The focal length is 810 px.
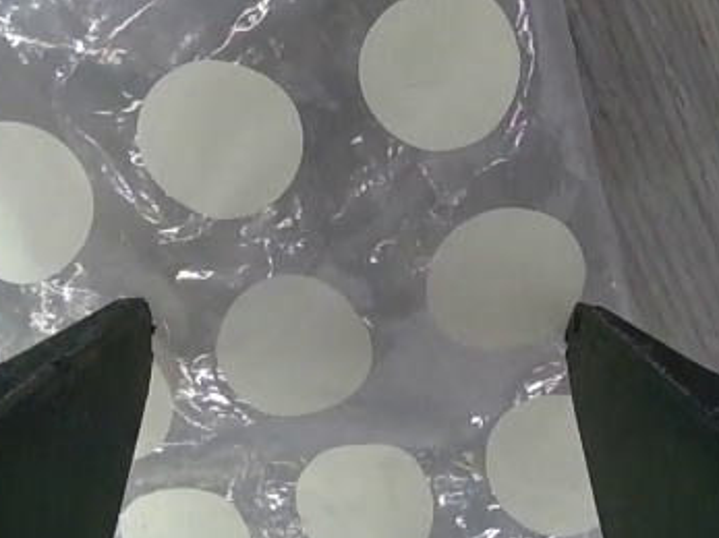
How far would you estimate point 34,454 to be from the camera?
0.330 feet

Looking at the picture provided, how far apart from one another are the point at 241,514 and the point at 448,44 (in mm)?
106

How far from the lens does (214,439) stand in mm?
167

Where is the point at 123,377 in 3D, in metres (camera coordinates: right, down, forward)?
(-0.039, 0.018, 0.135)

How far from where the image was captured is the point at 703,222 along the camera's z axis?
0.631ft

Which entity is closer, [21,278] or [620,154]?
[21,278]

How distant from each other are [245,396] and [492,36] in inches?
3.28

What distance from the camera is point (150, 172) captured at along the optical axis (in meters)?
0.148

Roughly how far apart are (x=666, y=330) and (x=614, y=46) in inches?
2.89

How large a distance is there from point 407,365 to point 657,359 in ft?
0.186

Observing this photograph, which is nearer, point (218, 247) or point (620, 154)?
point (218, 247)

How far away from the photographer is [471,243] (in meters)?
0.151

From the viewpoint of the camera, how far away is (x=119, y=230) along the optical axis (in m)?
0.152

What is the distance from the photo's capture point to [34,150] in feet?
0.483

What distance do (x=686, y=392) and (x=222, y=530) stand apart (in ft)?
0.364

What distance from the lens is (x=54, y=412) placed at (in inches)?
4.20

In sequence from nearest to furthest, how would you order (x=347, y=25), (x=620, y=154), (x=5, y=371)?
(x=5, y=371), (x=347, y=25), (x=620, y=154)

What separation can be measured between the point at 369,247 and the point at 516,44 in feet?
0.148

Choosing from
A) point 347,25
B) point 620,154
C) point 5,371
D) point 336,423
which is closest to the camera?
point 5,371

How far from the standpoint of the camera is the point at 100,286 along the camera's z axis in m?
0.156

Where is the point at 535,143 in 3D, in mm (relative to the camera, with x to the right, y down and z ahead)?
(32, -23, 146)

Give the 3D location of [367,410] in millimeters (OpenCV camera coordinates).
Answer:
(2, 28, 163)
